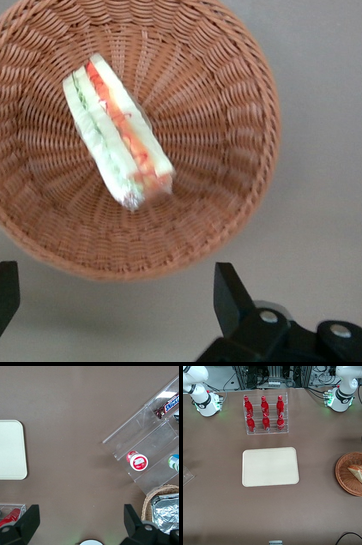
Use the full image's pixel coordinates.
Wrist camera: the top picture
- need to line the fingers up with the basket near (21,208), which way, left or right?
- Left
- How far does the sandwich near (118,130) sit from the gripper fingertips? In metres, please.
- 0.124m
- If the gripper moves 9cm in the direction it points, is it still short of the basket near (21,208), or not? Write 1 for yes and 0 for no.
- 1
